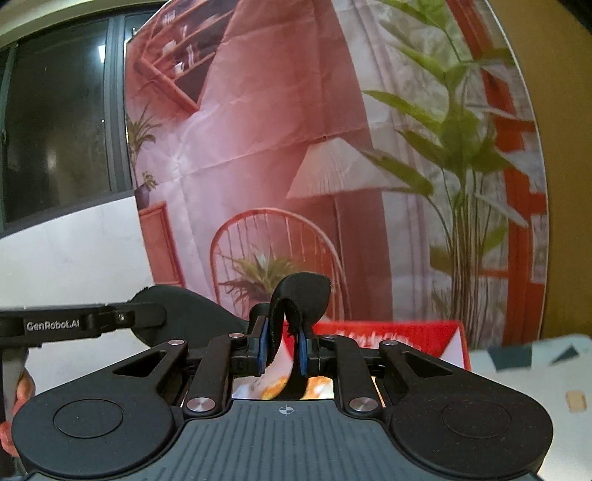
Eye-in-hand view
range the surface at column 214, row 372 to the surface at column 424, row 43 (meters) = 0.670
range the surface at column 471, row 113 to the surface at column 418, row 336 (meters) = 0.447
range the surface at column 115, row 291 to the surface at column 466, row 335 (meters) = 1.278
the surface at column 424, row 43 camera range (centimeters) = 39.5
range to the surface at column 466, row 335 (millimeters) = 520
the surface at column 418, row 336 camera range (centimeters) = 34.5
